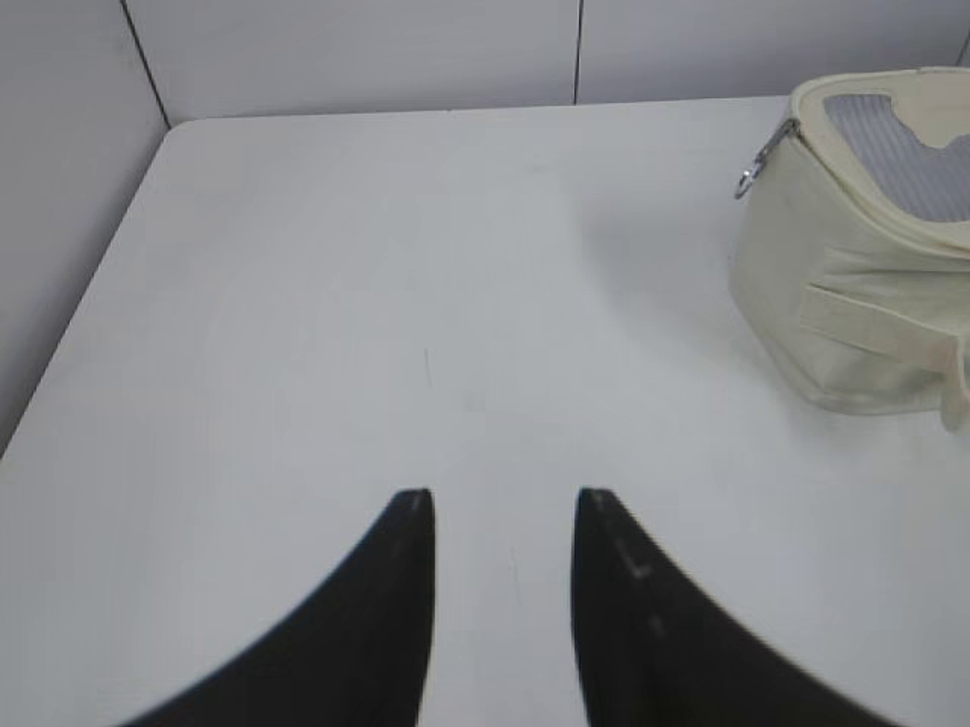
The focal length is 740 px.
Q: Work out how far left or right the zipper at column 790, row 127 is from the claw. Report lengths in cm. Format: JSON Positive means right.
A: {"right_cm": 15.8}
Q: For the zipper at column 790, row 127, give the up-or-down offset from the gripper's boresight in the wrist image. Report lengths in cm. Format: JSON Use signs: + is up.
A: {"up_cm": 3.7}
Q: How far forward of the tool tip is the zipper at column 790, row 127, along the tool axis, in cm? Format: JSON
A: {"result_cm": 31.6}
